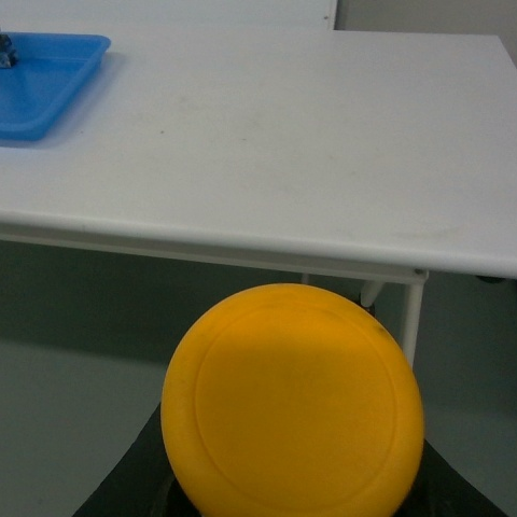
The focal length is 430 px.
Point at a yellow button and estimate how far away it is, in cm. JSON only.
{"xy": [294, 400], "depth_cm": 6.6}
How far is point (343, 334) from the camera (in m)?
0.07
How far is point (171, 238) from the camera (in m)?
0.42
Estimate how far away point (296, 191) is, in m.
0.44
